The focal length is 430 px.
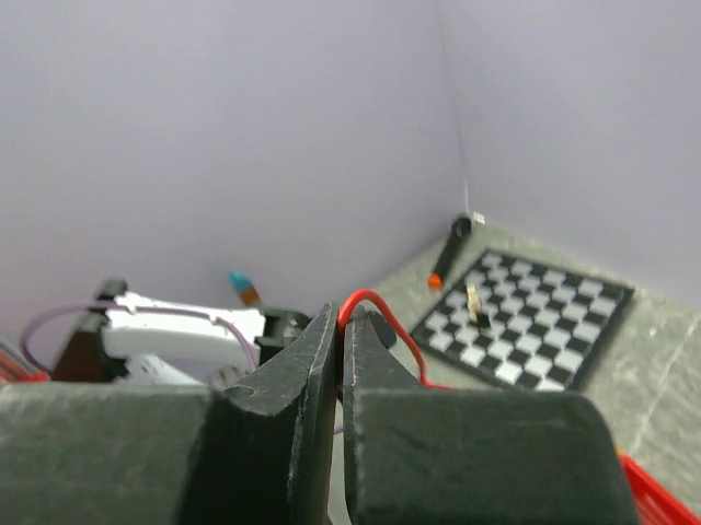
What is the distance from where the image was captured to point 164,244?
77.4 centimetres

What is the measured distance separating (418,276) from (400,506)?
3.354ft

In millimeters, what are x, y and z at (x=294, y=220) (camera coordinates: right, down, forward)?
(-135, -84, 903)

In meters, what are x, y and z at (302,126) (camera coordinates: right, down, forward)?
(-0.108, -0.261, 0.835)

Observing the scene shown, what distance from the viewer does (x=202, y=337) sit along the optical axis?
0.50 meters

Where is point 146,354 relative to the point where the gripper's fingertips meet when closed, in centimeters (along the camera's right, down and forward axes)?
(-25.0, 9.5, 36.5)

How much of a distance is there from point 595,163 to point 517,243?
288 mm

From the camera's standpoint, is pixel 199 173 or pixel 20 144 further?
pixel 199 173

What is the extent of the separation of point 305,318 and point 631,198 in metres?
0.61

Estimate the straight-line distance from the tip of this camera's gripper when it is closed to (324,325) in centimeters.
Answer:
2.8

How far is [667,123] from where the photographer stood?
642mm

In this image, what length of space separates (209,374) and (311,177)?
0.48m

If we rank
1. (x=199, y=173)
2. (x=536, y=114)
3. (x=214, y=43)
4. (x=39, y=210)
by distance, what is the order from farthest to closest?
(x=536, y=114), (x=199, y=173), (x=214, y=43), (x=39, y=210)

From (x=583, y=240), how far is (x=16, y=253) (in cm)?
102.4

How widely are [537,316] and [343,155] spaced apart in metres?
0.50

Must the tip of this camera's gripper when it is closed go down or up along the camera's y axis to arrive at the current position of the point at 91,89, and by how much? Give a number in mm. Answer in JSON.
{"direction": "up", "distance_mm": 273}

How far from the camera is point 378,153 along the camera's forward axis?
957mm

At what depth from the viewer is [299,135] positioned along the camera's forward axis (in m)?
0.84

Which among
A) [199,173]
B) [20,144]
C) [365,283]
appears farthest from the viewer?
[365,283]

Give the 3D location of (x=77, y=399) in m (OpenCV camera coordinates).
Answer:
(-0.022, 0.011, 0.034)

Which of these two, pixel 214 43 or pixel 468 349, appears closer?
pixel 214 43

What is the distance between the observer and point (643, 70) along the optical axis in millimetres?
632

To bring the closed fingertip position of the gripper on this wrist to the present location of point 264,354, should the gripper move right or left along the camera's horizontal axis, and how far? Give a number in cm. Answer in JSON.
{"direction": "left", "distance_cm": 10.5}

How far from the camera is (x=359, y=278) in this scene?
1.06m

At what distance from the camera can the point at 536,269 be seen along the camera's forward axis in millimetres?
914

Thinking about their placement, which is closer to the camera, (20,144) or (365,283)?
(20,144)

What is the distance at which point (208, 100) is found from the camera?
2.377 feet
